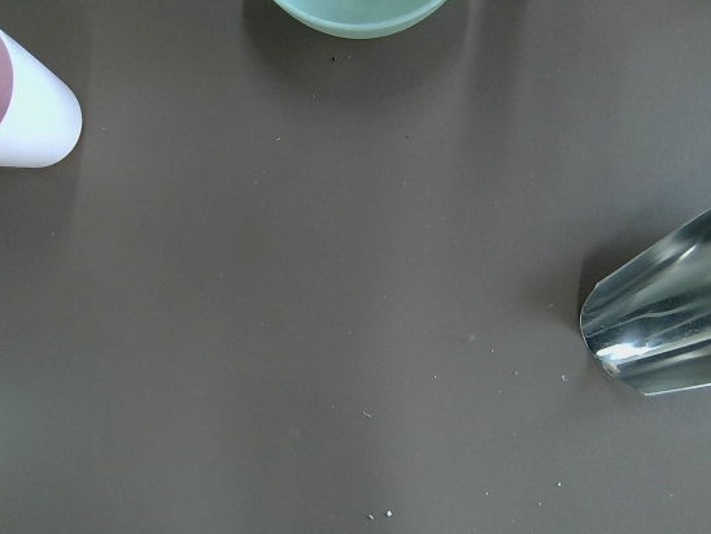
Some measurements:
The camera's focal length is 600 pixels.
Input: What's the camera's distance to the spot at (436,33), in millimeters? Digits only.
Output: 360
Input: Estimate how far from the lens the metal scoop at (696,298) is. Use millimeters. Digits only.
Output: 331
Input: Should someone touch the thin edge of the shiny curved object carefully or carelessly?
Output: Carefully
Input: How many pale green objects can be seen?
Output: Just one
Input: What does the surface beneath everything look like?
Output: Plain dark grey-brown, with scattered specks
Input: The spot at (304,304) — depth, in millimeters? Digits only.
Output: 365
